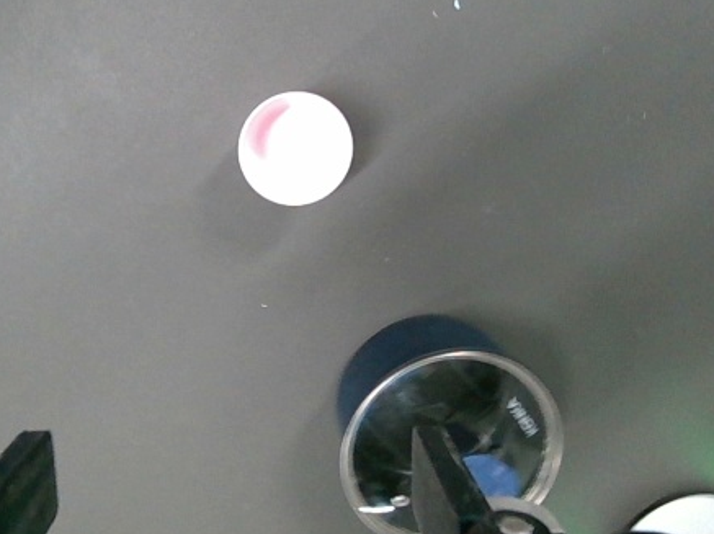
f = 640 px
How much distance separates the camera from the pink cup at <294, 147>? 43.0cm
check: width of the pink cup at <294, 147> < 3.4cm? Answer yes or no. no
